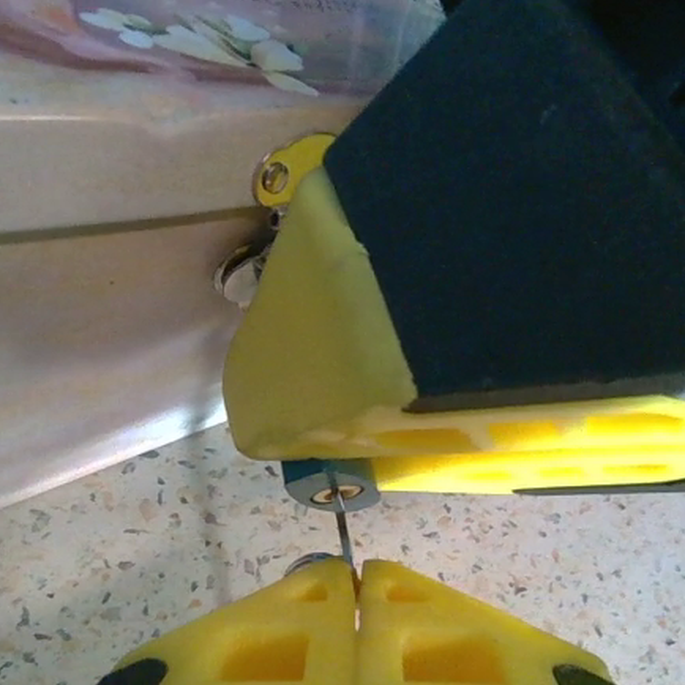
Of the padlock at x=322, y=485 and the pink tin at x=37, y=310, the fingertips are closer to the padlock.
